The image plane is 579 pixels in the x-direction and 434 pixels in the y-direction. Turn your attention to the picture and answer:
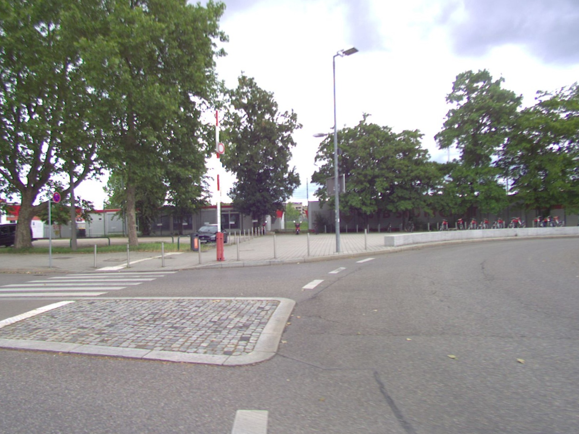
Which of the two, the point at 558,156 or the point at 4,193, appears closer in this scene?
the point at 4,193

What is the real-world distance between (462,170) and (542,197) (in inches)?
285

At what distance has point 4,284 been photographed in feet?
40.2

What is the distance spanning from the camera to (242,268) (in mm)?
14502

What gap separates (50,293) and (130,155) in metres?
12.2

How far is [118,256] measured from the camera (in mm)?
22311

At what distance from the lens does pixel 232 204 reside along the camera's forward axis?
43946 mm

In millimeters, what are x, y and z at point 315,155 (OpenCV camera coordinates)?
(2623, -6304, 42074)

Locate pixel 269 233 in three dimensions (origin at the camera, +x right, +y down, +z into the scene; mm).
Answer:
(-2352, 1806, 45248)

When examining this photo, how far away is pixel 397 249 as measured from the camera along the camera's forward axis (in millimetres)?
18881

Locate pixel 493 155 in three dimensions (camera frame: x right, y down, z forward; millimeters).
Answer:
(20323, -5973, 41904)

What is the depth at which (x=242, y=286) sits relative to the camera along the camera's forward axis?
1034 centimetres

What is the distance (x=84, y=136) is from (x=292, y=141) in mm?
25136

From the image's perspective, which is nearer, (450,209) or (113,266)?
(113,266)

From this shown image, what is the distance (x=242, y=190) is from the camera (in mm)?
42807

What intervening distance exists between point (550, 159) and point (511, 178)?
3.45 metres

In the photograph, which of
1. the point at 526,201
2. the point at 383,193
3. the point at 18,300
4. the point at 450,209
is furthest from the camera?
the point at 526,201

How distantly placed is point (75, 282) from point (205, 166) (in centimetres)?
1263

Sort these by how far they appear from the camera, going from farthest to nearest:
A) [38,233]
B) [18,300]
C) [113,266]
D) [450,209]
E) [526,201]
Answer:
[38,233] > [526,201] > [450,209] > [113,266] > [18,300]

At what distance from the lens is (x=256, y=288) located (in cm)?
988

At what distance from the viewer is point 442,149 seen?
140 ft

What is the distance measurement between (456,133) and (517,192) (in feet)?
24.8

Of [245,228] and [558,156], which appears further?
[245,228]
